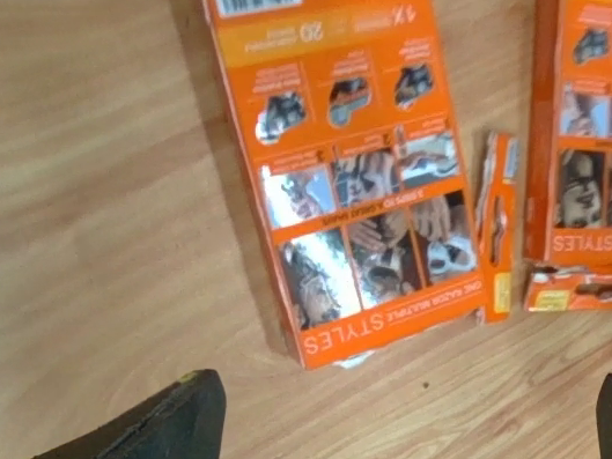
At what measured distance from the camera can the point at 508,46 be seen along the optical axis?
1.247 feet

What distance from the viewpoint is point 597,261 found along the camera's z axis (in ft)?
1.243

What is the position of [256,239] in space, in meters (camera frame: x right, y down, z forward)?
(-0.021, 0.005, 0.348)

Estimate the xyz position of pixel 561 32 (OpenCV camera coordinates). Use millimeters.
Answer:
(125, -96, 361)

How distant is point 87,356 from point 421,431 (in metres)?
0.169

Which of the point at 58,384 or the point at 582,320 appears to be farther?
the point at 582,320

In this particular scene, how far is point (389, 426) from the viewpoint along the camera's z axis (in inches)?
14.83

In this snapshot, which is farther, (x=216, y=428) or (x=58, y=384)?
(x=58, y=384)

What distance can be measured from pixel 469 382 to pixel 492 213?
9.1cm

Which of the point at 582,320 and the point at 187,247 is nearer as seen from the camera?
the point at 187,247

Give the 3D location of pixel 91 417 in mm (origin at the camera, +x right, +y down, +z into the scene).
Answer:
(-91, 82, 333)

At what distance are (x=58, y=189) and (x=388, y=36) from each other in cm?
15.1

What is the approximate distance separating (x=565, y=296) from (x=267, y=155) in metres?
0.185

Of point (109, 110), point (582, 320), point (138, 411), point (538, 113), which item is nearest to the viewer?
point (138, 411)

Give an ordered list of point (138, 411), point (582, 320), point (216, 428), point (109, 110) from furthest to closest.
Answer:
point (582, 320) → point (109, 110) → point (216, 428) → point (138, 411)

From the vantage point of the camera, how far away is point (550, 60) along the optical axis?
367 millimetres

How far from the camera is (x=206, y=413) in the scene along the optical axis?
138 mm

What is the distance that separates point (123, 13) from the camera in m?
0.325

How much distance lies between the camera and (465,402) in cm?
39.0

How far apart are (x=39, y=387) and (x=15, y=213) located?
73mm

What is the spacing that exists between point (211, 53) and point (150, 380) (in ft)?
0.473

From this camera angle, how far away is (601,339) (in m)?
0.415

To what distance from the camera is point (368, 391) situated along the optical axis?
37.2 cm
